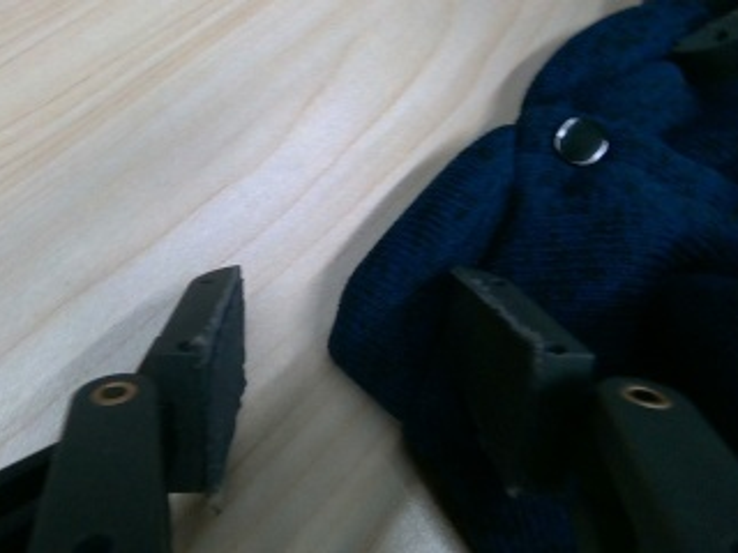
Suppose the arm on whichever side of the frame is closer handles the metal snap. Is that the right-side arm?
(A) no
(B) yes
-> B
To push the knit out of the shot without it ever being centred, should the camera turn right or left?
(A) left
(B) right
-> A
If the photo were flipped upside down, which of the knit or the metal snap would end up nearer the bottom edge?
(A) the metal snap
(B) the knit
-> A
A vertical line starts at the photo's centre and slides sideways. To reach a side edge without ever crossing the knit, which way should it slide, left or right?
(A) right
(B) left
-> B
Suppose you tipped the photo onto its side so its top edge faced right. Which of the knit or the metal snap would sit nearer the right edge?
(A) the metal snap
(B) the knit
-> A
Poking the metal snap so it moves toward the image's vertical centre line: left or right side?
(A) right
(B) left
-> A
